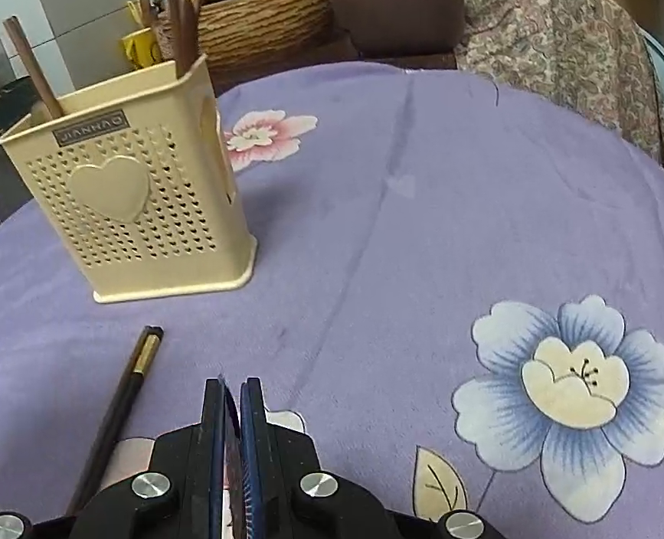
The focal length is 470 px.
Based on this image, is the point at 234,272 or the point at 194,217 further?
the point at 234,272

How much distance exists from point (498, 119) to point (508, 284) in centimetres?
25.2

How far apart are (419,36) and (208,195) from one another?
57.5 cm

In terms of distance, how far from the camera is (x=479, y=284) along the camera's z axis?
0.983 feet

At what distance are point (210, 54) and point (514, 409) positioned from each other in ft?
2.691

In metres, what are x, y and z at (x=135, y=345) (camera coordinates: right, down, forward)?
(-0.129, 0.051, 0.290)

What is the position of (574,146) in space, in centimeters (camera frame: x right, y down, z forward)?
(24.4, -11.7, 40.9)

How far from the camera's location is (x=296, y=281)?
329 millimetres

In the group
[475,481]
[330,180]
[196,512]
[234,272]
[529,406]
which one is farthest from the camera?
[330,180]

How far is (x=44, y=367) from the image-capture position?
0.961ft

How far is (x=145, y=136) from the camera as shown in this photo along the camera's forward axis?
25.2 centimetres

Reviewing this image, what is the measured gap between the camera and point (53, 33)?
803 millimetres

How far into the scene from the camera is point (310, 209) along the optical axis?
1.296 feet

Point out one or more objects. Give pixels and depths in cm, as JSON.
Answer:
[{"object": "cream perforated utensil holder", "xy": [139, 209], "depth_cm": 28.7}, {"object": "floral cover", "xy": [560, 33], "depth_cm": 64.9}, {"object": "chopstick", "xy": [116, 420], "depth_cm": 24.7}]

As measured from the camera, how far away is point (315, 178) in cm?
43.5

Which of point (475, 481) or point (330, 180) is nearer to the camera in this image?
point (475, 481)

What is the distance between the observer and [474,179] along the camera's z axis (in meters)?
0.392

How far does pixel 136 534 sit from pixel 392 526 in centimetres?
4.3
